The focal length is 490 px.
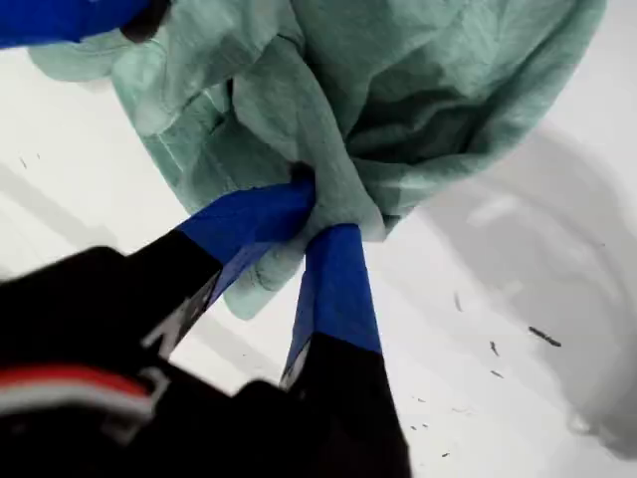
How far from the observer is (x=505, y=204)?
8.00 inches

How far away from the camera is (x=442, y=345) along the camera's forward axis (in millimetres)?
254

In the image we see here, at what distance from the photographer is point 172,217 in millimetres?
298

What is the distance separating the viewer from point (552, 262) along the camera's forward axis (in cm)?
20.6

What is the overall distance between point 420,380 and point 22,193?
1.007 feet

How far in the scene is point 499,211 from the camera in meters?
0.206

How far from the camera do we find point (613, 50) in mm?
162

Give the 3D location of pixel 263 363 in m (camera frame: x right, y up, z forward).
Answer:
(-0.035, -0.084, 0.330)

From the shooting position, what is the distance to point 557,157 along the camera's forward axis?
0.186m

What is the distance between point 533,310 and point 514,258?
1.09 inches

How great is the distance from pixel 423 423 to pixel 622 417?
0.335ft

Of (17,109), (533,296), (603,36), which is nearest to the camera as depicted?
(603,36)

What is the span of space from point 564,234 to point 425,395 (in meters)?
0.125

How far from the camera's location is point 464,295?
0.767ft

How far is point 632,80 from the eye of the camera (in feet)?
0.538

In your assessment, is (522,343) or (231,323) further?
(231,323)

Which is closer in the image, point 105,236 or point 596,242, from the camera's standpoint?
point 596,242

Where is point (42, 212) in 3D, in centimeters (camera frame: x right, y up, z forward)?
(-19.9, 1.9, 35.9)

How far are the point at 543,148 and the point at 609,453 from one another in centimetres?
15.9

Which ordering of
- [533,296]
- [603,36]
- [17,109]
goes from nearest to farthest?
[603,36]
[533,296]
[17,109]

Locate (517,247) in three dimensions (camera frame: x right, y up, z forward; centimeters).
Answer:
(8.6, -0.4, 21.0)

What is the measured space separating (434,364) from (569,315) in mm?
76

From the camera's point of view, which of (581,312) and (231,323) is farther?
(231,323)
